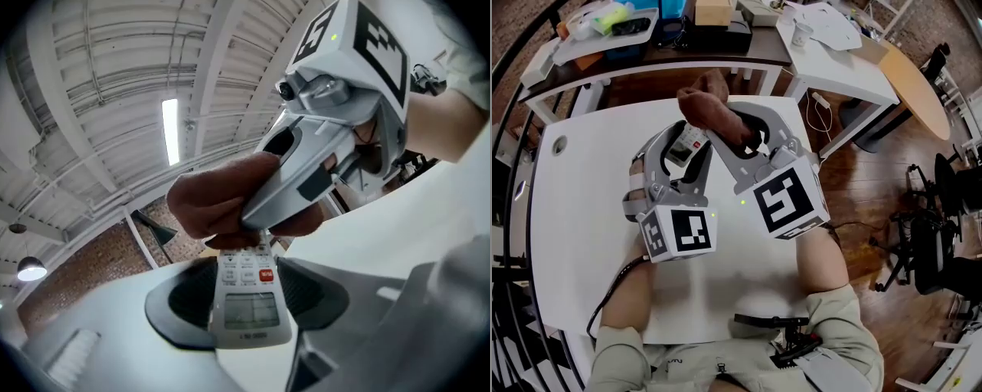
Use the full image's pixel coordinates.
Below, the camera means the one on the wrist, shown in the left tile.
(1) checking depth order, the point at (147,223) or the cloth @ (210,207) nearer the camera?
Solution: The cloth @ (210,207)
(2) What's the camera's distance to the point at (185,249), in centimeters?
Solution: 221 centimeters
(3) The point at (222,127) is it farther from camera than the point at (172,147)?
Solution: Yes
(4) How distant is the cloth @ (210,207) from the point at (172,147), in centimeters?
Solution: 201 centimeters
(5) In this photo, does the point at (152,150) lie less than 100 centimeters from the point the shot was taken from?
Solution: No
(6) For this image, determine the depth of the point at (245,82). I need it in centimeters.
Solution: 207 centimeters
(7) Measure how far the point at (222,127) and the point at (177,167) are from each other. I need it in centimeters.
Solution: 152 centimeters
